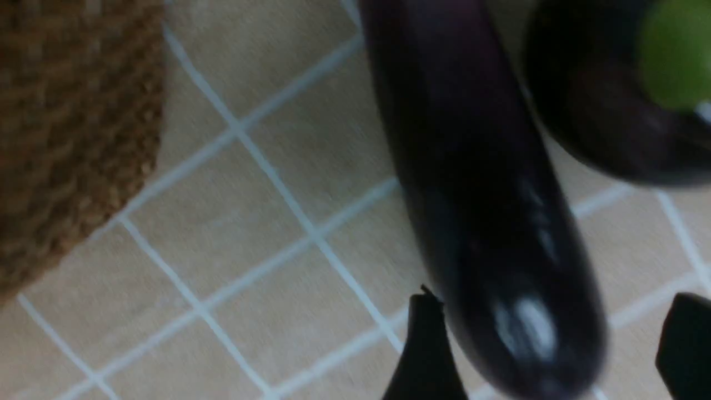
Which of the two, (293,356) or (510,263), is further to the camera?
(293,356)

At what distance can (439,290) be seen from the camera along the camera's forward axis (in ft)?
0.406

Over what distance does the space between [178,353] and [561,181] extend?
137mm

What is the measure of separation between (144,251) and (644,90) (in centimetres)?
14.5

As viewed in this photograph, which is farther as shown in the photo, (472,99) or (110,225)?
(110,225)

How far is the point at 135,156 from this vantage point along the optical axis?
0.141m

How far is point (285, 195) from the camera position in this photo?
0.157 m

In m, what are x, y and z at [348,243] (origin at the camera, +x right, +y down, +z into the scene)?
(-0.004, 0.012, 0.160)

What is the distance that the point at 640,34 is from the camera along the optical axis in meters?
0.090

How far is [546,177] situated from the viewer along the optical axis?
11.2 centimetres

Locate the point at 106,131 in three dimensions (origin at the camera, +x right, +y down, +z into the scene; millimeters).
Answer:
(-62, -18, 124)

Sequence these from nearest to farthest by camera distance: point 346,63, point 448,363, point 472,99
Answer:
point 448,363 → point 472,99 → point 346,63

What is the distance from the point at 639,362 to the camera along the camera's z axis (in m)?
0.168

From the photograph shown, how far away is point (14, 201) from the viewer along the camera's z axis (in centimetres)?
9.7

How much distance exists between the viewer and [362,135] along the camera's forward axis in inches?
5.97

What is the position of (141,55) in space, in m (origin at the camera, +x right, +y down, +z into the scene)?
(-0.057, -0.040, 0.133)

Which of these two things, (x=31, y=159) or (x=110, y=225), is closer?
(x=31, y=159)

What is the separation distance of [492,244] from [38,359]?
0.158m

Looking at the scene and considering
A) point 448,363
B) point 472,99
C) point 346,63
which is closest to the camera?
point 448,363

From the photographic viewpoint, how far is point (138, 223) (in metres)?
0.160

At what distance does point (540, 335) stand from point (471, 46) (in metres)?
0.065

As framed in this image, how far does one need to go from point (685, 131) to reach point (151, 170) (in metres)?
0.137
